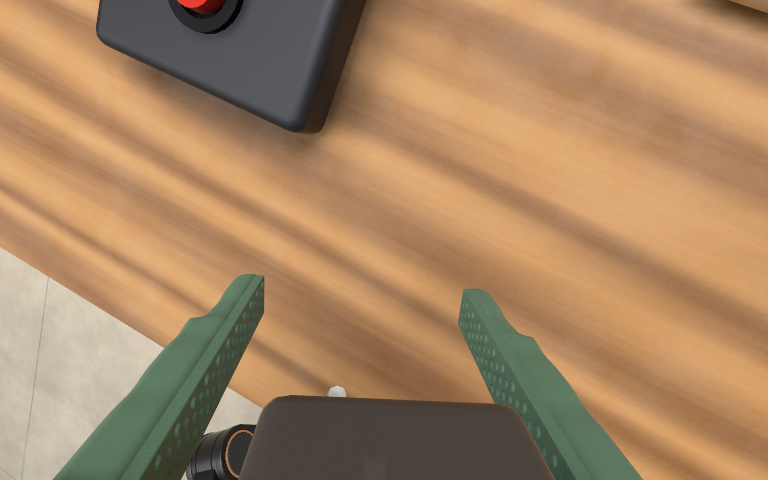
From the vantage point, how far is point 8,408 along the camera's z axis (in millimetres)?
1743

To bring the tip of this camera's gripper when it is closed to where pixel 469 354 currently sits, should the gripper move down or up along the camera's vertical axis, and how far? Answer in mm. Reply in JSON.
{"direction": "down", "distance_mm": 43}

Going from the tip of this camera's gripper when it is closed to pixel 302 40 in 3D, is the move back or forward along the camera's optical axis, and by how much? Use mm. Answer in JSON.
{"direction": "forward", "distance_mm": 25}

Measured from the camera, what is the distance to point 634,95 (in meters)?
0.187

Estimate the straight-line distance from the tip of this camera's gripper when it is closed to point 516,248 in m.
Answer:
0.097

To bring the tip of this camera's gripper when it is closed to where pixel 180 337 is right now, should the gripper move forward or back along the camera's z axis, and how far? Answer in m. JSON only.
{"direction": "back", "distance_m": 0.054}

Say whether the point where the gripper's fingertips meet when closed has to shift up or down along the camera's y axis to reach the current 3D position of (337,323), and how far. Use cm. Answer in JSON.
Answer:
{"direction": "down", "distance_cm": 2.9}

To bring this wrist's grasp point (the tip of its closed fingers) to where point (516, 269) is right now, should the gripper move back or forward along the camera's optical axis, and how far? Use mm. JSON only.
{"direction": "forward", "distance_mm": 54}

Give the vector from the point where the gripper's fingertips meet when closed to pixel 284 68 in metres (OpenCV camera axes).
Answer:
(-0.041, -0.109, 0.030)

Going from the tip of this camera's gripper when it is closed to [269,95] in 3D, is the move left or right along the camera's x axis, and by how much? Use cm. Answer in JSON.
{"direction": "left", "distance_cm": 5.0}

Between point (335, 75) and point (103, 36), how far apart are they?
13.4cm

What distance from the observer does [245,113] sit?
0.247 metres

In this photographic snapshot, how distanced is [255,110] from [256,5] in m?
0.049

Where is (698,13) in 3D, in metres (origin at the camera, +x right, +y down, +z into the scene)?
(0.137, -0.098, 0.174)

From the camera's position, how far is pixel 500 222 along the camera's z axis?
217mm

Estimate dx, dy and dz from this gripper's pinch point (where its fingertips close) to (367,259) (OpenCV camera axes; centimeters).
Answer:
(-0.2, -1.3, 7.8)

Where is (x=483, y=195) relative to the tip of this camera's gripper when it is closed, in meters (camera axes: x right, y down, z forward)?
(0.062, -0.049, 0.050)

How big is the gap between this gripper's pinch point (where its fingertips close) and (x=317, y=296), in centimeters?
10.1

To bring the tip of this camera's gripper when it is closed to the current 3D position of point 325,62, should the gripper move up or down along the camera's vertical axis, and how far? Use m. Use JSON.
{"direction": "up", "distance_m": 0.112}

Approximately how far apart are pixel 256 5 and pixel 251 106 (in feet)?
0.154
